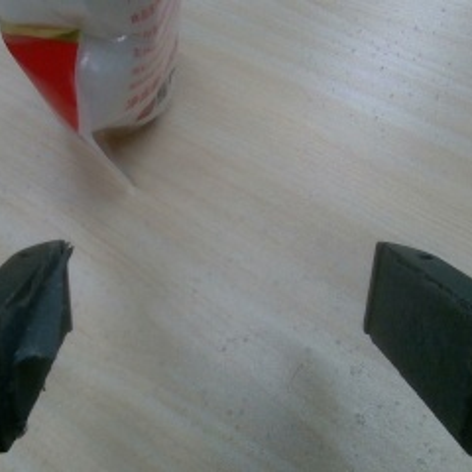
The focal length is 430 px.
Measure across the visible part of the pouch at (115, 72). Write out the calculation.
Actual size ~ 4.9 cm
Edge pixels: (24, 72), (174, 72)
Size in pixels = 174 - 24 = 150 px
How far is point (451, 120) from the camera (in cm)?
17.7
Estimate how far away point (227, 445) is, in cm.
11.8
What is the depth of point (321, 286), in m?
0.141
